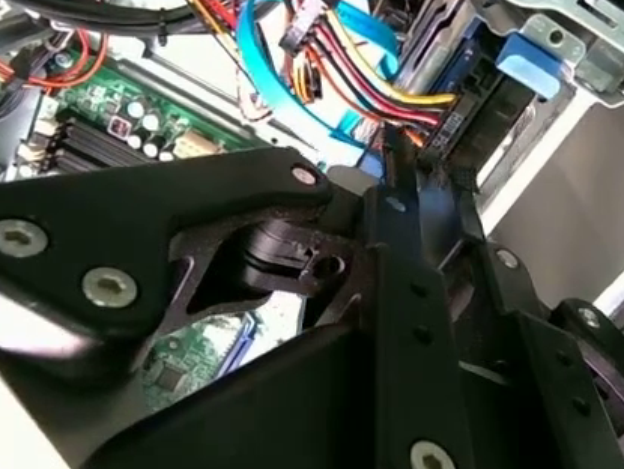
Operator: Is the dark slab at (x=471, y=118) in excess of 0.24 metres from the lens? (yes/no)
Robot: no
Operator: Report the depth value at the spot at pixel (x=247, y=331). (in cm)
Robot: 39.2 centimetres
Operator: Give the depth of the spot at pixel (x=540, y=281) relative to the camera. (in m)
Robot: 0.254 metres
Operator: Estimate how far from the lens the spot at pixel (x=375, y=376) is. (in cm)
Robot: 7.4 centimetres
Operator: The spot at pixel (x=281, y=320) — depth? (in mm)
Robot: 389 millimetres
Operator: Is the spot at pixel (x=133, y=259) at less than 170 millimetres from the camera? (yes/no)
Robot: yes
